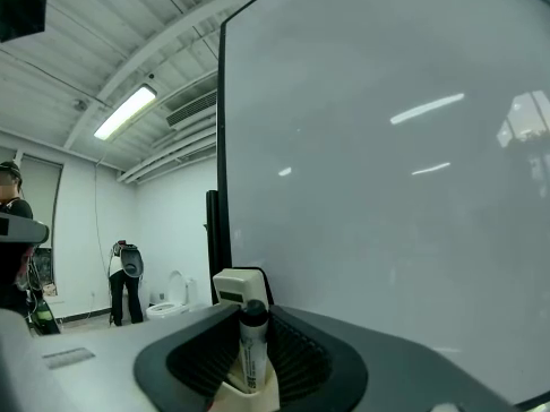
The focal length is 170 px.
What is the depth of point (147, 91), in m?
1.27
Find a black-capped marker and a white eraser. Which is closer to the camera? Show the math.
Black-capped marker: at (252, 342), depth ≈ 9.6 cm
White eraser: at (239, 285), depth ≈ 16.6 cm
Comparison: 9.6 < 16.6
Answer: black-capped marker
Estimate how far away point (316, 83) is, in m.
0.17
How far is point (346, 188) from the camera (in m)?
0.15
